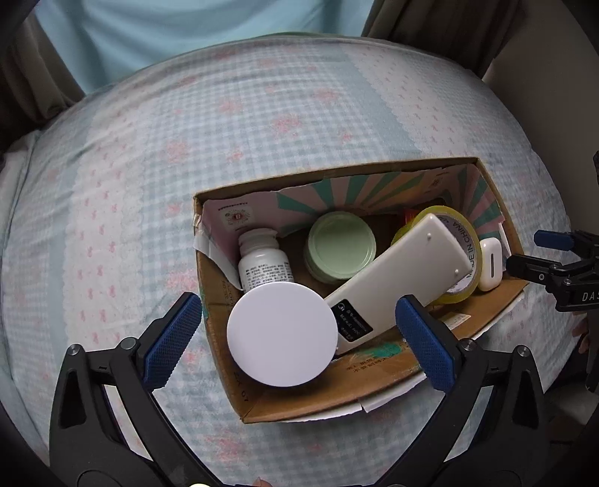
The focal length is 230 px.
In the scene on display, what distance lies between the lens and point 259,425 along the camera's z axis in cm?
18.9

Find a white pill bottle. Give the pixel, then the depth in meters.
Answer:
(262, 262), 0.201 meters

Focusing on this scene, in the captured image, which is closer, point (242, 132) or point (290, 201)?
point (290, 201)

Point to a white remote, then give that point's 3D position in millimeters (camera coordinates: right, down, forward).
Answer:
[401,277], at (83, 27, 163)

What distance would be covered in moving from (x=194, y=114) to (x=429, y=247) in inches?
15.06

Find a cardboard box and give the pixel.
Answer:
(337, 177)

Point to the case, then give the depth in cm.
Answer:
(490, 264), 19.7 cm

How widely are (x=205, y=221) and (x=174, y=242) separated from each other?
0.354ft

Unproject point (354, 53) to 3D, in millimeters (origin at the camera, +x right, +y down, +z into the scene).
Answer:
(154, -481, 418)

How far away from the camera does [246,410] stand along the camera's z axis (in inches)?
4.54

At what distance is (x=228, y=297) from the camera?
0.178 m

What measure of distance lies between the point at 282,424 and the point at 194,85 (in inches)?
21.97

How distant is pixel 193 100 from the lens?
326 millimetres

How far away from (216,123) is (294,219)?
8.64 inches

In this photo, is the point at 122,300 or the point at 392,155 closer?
the point at 122,300

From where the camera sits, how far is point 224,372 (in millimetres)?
122

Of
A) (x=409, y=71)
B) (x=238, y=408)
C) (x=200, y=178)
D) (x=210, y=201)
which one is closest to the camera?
(x=238, y=408)

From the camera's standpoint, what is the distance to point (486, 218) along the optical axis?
0.695ft

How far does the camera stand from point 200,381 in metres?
0.202

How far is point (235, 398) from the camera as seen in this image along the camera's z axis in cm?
11.5

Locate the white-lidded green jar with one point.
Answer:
[283,335]

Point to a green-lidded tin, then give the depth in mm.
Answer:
(341, 245), 218 mm

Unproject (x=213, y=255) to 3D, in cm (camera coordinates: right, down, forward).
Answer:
(-6.4, 1.0, 17.7)
